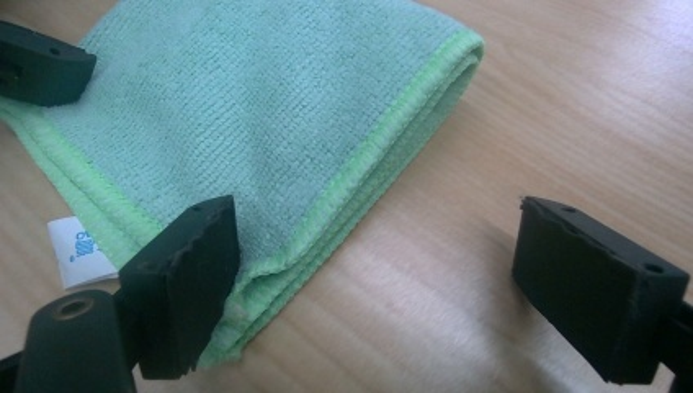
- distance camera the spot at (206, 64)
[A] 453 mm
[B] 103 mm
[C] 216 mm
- B
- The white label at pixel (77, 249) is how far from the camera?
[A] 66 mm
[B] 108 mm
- B
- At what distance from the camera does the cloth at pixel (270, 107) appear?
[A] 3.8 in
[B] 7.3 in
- A
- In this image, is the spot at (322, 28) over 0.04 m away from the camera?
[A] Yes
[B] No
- A
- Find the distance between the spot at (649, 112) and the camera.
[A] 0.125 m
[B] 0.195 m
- A
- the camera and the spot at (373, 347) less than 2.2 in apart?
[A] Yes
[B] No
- B
